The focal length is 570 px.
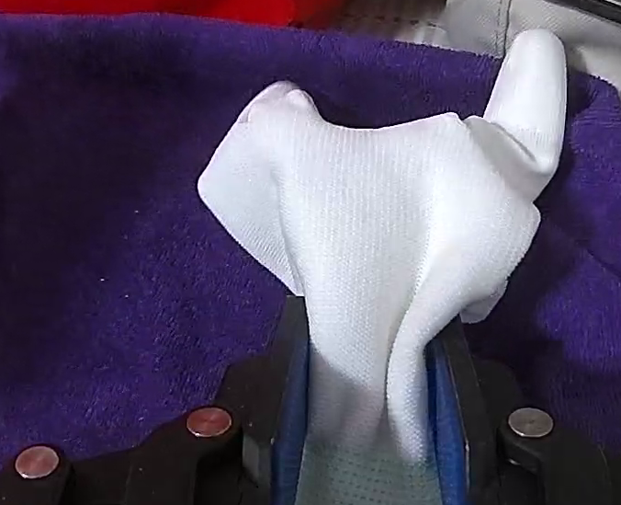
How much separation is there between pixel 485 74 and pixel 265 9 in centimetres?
8.2

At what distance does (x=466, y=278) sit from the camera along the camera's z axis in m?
0.10

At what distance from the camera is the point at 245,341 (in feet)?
0.54

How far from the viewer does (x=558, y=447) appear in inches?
2.78

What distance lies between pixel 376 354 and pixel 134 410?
94 millimetres

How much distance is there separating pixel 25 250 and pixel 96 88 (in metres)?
0.07

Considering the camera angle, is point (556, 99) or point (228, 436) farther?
point (556, 99)

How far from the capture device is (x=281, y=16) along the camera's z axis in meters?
0.18

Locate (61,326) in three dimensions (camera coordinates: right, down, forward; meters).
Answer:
(-0.086, 0.027, 0.181)

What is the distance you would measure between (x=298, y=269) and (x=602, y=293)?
6.9cm

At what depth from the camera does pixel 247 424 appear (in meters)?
0.08

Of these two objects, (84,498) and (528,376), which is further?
(528,376)

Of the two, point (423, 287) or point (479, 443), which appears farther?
point (423, 287)

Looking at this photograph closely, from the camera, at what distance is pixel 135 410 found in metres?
0.16

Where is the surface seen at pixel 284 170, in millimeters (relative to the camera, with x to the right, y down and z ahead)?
(-6, -17, 120)

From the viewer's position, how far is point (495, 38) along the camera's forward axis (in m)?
0.15

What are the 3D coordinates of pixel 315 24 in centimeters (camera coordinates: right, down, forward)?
(0.1, -8.5, 20.1)

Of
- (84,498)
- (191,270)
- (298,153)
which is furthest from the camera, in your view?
(191,270)

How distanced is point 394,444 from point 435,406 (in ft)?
0.04

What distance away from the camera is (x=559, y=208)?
0.13 meters

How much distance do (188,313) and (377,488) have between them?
9.3 centimetres

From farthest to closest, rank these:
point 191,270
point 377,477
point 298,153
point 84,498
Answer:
1. point 191,270
2. point 298,153
3. point 377,477
4. point 84,498

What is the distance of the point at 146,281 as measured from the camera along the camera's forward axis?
0.595 ft
